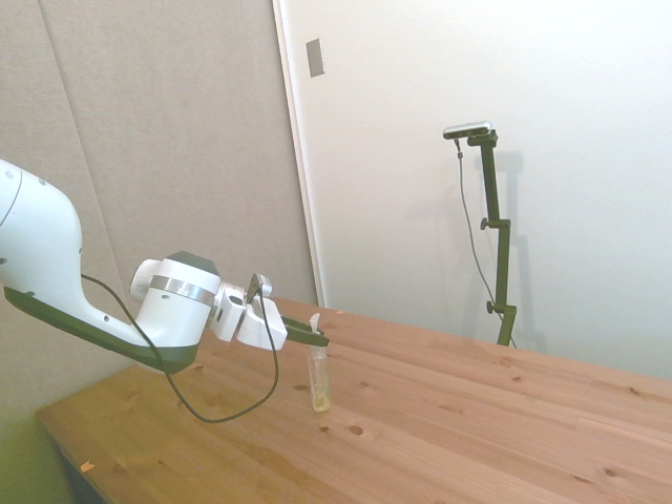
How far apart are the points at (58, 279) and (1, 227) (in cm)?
7.9
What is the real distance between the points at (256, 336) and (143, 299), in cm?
19.5
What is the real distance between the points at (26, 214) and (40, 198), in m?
0.023
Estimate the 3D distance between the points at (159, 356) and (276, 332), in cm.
18.0
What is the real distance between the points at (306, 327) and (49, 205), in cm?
47.7
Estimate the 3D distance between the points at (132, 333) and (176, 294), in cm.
7.8
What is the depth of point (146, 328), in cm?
57.9
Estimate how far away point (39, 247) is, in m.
0.442
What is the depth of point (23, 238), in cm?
42.9
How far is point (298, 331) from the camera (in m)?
0.755
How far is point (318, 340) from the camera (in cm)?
77.6
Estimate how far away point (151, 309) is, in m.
0.591
